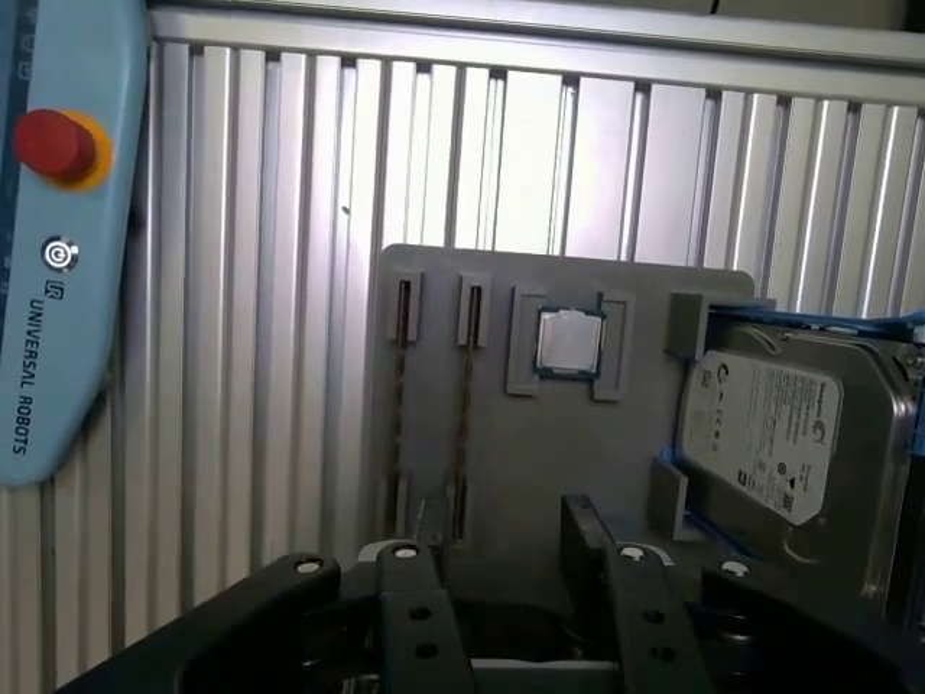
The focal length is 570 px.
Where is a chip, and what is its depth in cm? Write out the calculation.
Position in the image: (567, 344)
Endpoints: (567, 375), (571, 310)
Apparent span = √((571 - 567)² + (375 - 310)²) = 65 px
Real span ≈ 3.4 cm
Depth = focal length × real span / apparent span = 570 × 3.4 / 65 = 29.8 cm
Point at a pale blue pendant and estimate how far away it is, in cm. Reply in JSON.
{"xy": [57, 318], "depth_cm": 27.8}
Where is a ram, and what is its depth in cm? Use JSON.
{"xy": [464, 421], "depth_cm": 31.2}
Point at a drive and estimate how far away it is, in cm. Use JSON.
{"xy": [775, 434], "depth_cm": 23.0}
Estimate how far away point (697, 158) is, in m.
0.309
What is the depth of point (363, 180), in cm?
30.6
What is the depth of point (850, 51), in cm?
30.1
